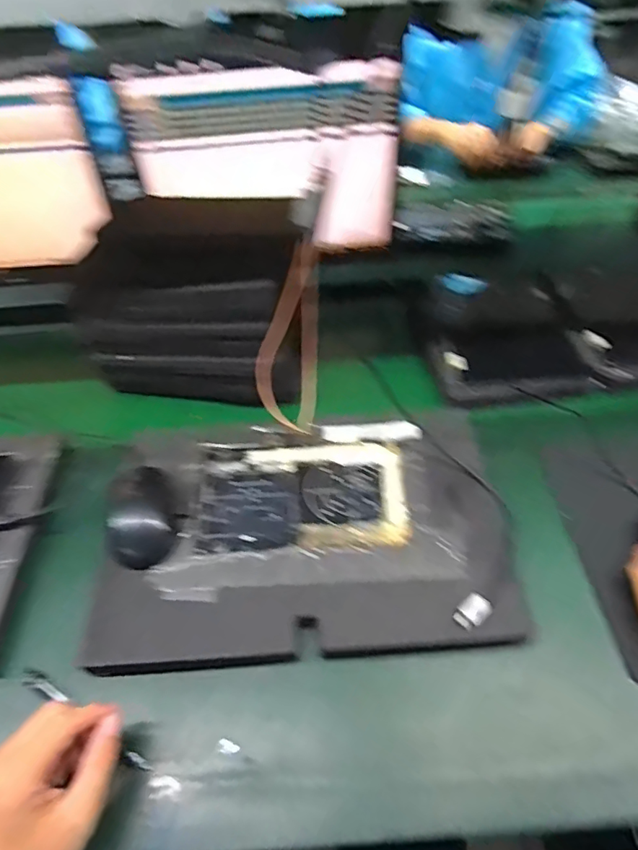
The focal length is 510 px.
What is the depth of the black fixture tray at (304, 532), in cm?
52.0
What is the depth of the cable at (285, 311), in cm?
58.1
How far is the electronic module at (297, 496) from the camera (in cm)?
53.4
